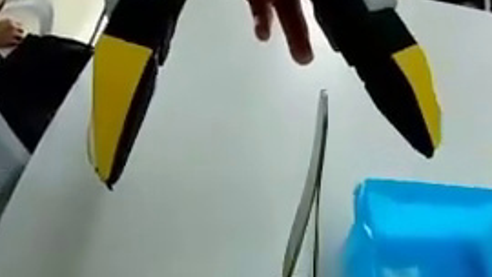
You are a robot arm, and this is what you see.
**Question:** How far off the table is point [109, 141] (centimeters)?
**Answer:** 14.0 centimetres

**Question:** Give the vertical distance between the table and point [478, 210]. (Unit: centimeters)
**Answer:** 4.0 centimetres

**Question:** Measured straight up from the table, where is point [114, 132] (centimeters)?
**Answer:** 14.2 centimetres

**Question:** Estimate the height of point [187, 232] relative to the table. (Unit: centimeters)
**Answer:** 0.0 centimetres

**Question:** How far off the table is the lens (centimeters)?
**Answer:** 22.2 centimetres

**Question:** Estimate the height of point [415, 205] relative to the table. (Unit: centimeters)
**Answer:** 3.8 centimetres

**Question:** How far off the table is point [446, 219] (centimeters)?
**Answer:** 2.9 centimetres

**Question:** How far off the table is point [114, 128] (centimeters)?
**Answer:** 14.3 centimetres

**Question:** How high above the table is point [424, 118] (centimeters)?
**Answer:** 13.1 centimetres

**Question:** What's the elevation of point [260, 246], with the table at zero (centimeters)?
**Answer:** 0.0 centimetres

